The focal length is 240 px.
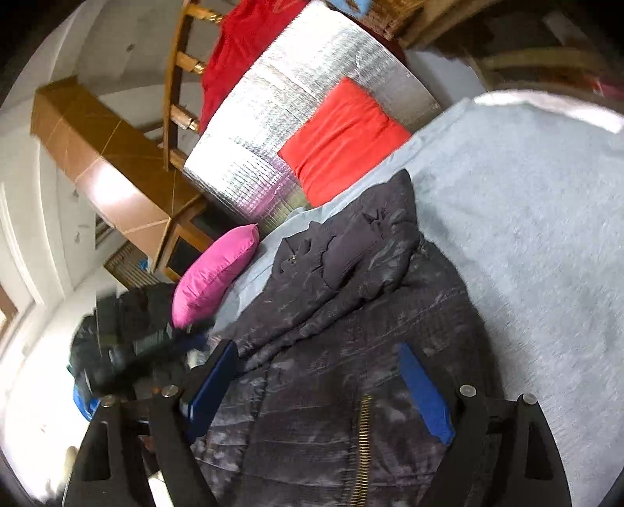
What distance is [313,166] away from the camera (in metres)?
0.736

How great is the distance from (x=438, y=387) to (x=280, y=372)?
0.235m

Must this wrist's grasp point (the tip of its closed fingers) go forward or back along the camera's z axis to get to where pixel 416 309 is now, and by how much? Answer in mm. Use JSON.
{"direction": "forward", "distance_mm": 40}

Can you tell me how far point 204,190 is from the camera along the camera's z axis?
3.244 feet

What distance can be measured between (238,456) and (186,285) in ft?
1.782

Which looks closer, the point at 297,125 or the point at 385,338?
the point at 385,338

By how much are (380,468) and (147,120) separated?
147.56 inches

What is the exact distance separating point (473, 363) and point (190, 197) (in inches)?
46.33

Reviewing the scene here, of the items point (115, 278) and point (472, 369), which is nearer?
point (472, 369)

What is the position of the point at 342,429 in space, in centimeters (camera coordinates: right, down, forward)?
(1.9, 11.7, 15.1)

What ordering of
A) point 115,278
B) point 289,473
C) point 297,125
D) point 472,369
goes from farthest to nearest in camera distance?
point 115,278 → point 297,125 → point 289,473 → point 472,369

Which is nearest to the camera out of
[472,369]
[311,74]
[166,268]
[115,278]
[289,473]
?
[472,369]

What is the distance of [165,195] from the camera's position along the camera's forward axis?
89.8 cm

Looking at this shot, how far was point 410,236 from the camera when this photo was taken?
0.211 meters

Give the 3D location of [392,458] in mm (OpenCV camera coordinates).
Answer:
(44, 108, 103)

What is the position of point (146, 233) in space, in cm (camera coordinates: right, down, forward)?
(-82.1, -18.9, 94.1)

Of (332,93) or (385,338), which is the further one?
(332,93)

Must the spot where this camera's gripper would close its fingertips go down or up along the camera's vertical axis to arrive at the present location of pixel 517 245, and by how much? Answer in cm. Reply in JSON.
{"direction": "up", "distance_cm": 5.7}

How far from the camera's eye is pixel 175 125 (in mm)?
869

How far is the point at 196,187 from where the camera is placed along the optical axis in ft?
3.240

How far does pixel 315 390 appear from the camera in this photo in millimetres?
204

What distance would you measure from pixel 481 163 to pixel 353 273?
21.6 centimetres

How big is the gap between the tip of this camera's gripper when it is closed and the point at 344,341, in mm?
98

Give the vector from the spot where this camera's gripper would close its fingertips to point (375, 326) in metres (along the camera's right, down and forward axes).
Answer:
(0.049, 0.010, 0.069)

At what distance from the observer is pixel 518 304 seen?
0.116 metres

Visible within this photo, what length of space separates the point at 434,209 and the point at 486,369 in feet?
0.666

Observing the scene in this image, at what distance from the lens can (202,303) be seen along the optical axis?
0.637m
